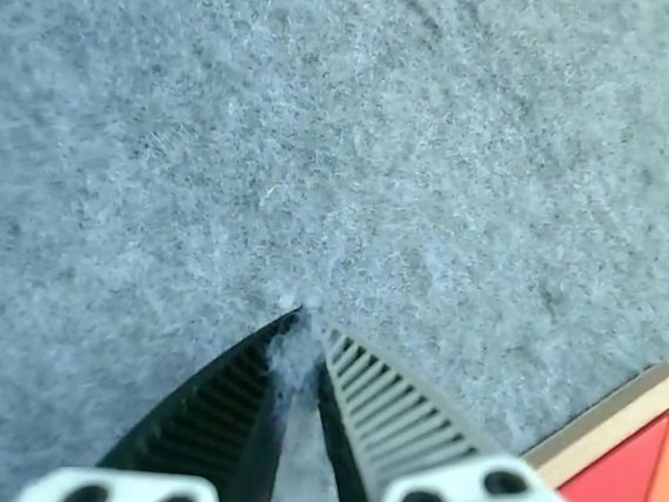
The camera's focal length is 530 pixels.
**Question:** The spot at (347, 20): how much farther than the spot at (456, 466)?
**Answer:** 72 millimeters.

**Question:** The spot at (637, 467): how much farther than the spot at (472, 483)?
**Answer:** 97 millimeters.

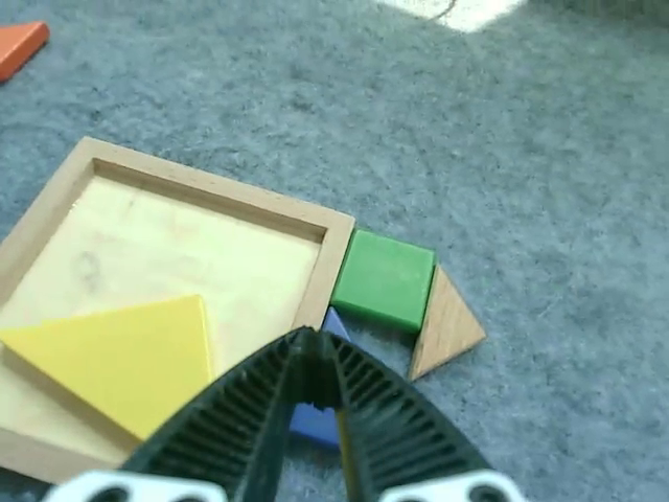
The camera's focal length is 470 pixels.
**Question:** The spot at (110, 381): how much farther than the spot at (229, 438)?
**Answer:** 69 millimeters.

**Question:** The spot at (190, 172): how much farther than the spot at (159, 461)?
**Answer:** 121 millimeters.

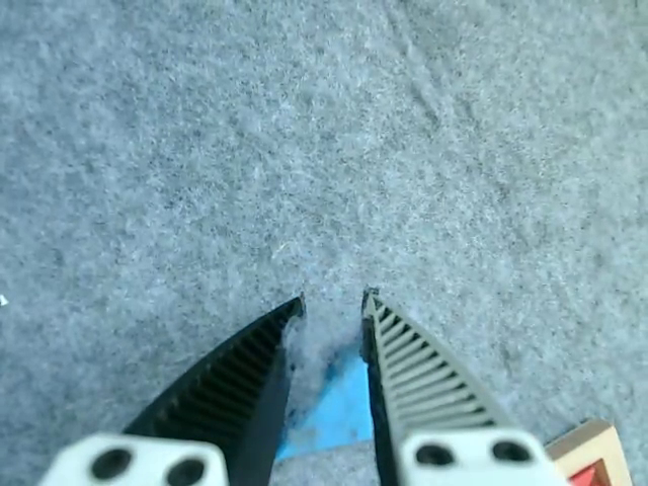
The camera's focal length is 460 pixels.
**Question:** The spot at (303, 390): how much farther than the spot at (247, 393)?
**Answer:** 56 millimeters.

